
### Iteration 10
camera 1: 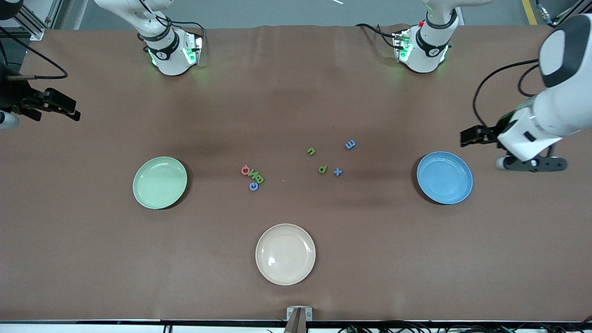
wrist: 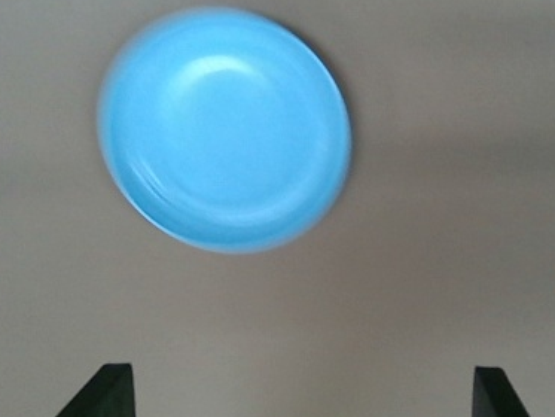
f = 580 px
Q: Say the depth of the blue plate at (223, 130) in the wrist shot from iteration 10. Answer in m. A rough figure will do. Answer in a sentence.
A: Along the camera's viewing axis, the blue plate at (223, 130) in the wrist shot from iteration 10 is 0.49 meters out.

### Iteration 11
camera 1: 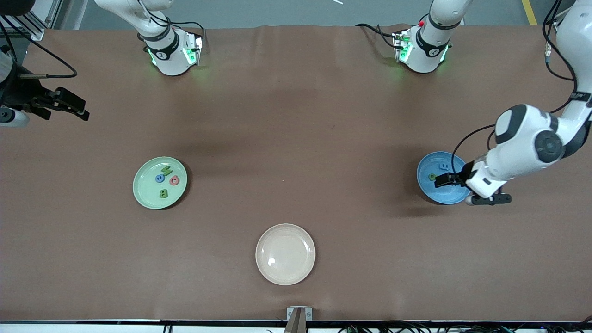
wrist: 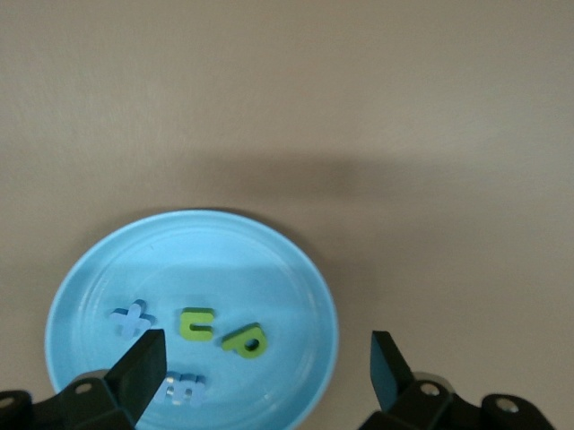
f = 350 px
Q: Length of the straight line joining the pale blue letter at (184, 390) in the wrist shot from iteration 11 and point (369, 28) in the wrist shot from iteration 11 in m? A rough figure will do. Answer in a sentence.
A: The segment joining the pale blue letter at (184, 390) in the wrist shot from iteration 11 and point (369, 28) in the wrist shot from iteration 11 has a length of 0.30 meters.
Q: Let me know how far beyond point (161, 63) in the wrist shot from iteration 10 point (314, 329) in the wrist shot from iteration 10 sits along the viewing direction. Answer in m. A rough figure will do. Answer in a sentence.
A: The range offset of point (314, 329) in the wrist shot from iteration 10 beyond point (161, 63) in the wrist shot from iteration 10 is 0.09 meters.
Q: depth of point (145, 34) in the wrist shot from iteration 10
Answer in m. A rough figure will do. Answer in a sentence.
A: Looking through the camera, point (145, 34) in the wrist shot from iteration 10 is about 0.47 meters away.
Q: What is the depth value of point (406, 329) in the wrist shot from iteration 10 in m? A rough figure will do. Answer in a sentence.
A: By my estimate, point (406, 329) in the wrist shot from iteration 10 is 0.56 meters from the camera.
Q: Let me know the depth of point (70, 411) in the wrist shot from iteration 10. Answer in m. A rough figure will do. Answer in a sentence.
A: The distance from the camera to point (70, 411) in the wrist shot from iteration 10 is 0.13 meters.
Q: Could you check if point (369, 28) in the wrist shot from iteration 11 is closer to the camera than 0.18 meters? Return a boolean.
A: False
